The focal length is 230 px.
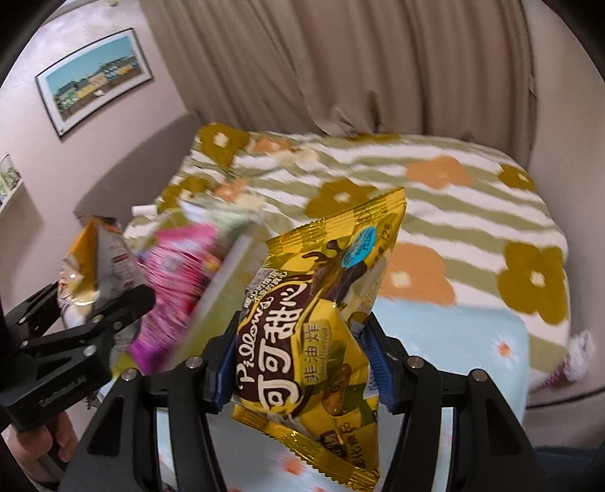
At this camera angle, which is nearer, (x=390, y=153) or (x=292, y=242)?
(x=292, y=242)

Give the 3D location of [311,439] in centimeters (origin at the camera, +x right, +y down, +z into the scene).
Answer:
(0.3, 7.2, 7.2)

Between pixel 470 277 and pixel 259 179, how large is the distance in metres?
0.932

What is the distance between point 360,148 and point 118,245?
3.349 ft

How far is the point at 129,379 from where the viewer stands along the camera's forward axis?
0.200ft

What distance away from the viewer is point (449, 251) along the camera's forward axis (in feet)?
1.777

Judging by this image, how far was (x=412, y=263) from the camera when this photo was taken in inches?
21.67

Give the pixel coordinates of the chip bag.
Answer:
(95, 265)

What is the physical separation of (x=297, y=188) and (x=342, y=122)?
53.3 cm

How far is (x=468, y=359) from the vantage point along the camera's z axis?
22.7cm

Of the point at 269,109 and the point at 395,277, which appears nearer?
the point at 395,277

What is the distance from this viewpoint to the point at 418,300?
0.480 metres

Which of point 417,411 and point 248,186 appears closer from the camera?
point 417,411

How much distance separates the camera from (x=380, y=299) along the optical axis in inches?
12.83

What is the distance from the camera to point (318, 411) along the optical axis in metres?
0.076

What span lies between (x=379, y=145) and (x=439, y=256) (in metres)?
0.607

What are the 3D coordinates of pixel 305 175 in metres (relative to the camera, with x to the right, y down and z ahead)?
(0.007, -0.351, 0.935)

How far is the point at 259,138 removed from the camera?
111.7cm
